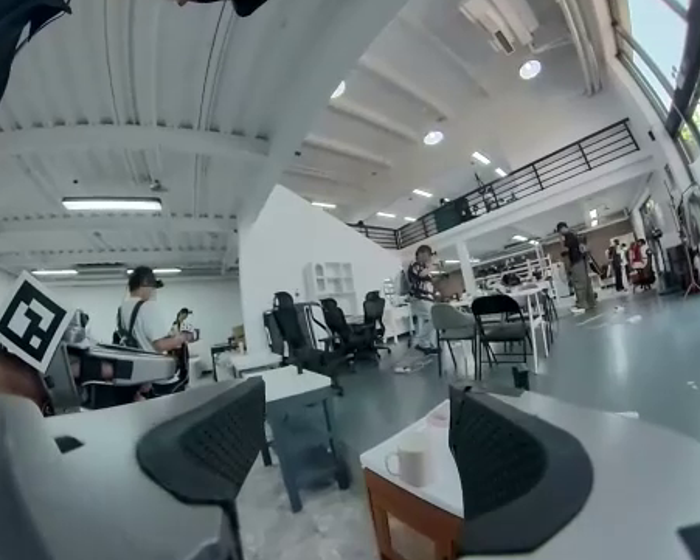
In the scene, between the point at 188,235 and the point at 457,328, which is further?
the point at 188,235

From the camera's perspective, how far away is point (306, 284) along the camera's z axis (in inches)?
160.06

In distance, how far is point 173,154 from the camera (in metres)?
1.771

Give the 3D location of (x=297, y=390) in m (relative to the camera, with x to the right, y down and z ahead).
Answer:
(-0.298, 0.624, 1.256)

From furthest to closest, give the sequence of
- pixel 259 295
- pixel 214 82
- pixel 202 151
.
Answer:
1. pixel 259 295
2. pixel 202 151
3. pixel 214 82

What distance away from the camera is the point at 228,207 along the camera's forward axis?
3005mm

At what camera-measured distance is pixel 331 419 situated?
129.4 cm

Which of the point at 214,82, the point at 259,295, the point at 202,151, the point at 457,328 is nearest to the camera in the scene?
the point at 214,82

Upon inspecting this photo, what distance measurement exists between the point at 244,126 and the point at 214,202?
4.819ft

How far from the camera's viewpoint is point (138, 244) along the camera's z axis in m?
3.536

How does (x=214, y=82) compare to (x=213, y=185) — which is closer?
(x=214, y=82)

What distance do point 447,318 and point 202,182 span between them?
303.4 cm

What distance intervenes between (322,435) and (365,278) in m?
3.896

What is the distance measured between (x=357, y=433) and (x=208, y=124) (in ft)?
8.830

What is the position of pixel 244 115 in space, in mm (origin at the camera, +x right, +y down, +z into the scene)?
(-877, -1336, 1581)

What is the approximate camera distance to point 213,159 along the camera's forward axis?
1.999 m

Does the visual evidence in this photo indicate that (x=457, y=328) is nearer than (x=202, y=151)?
No

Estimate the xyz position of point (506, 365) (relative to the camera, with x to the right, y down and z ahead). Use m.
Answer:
(1.557, 0.874, 2.029)

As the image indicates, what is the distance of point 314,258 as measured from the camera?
429.4 centimetres

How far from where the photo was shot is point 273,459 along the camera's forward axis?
159.6cm

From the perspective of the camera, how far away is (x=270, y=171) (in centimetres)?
206.2

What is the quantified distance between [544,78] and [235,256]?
8.113 metres

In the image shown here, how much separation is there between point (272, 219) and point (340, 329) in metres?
2.199
